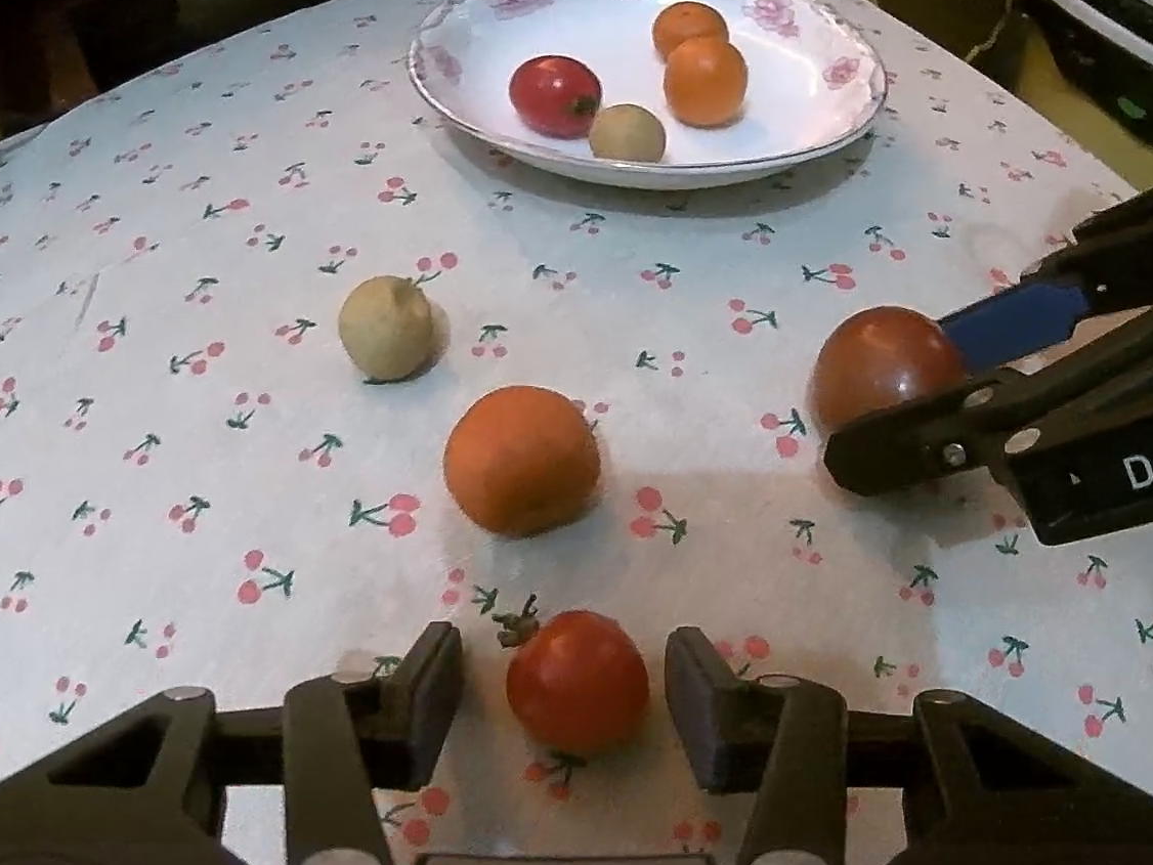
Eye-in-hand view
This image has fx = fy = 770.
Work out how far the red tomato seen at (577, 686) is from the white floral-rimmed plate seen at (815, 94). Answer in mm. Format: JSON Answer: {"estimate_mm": 245}
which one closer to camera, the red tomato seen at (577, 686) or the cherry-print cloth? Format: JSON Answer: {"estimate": "red tomato"}
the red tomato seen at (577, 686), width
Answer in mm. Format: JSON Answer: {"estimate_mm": 26}
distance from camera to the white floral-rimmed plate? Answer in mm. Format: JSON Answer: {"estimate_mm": 263}
